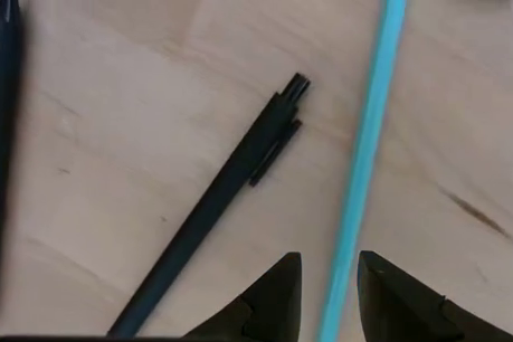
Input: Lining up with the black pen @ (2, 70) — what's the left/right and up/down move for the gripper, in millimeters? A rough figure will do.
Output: left 126 millimeters, then up 57 millimeters
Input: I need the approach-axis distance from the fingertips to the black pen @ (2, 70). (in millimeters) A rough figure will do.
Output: approx. 52 millimeters
